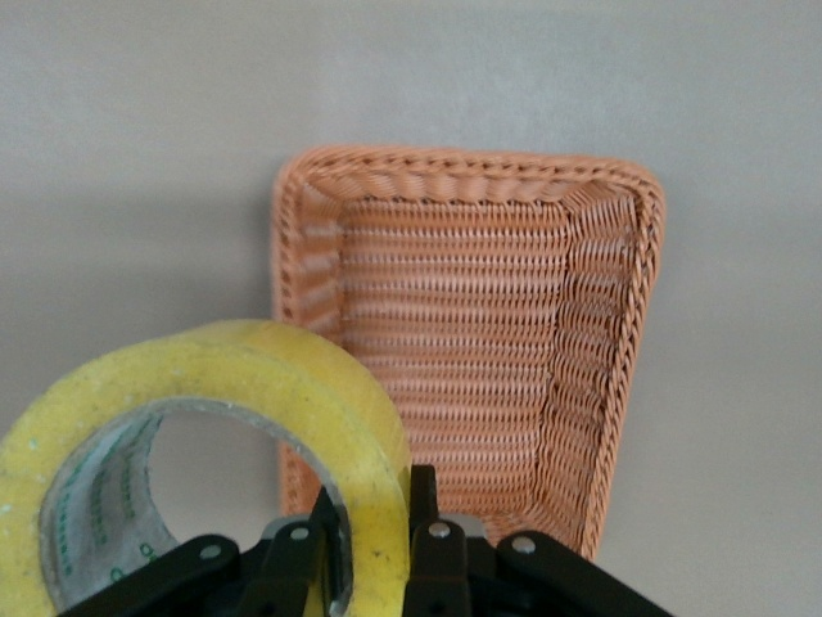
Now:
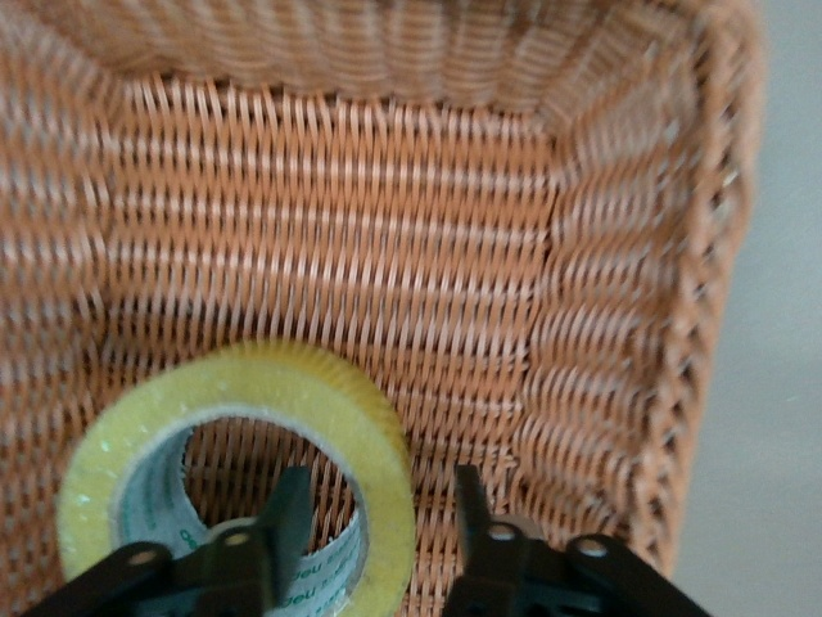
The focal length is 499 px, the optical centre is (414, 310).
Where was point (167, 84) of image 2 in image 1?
[367, 201]
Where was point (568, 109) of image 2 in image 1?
[577, 201]
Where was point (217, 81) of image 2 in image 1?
[393, 198]
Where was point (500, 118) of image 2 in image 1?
[541, 205]
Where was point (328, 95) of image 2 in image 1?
[451, 200]
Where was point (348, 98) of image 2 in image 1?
[462, 200]
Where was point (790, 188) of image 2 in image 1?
[695, 223]
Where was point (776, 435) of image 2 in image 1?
[686, 349]
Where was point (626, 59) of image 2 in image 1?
[605, 195]
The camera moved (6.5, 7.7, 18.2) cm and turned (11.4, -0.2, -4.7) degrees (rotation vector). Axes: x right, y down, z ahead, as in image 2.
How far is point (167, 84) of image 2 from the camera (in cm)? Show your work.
Same point in image 1: (367, 201)
Lens distortion: small
Corrected for the turn = (367, 201) rotated by (-11.4, 0.2, 4.7) degrees = (375, 299)
Shift in y = 299 - 84 = 215 px
Pixels from centre = 299 - 310 = -11 px
Depth = (focal length * move down - pixels from centre * move ahead) / shift = (499 * 7.7 - (-11) * 18.2) / 215 = (3842.3 - (-200.2)) / 215 = 4042.5 / 215 = 18.8 cm
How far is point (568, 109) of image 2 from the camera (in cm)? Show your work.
Same point in image 1: (577, 201)
Lens distortion: small
Corrected for the turn = (577, 201) rotated by (-11.4, 0.2, 4.7) degrees = (580, 315)
Shift in y = 315 - 109 = 206 px
Pixels from centre = 315 - 310 = 5 px
Depth = (focal length * move down - pixels from centre * move ahead) / shift = (499 * 7.7 - 5 * 18.2) / 206 = (3842.3 - 91) / 206 = 3751.3 / 206 = 18.2 cm
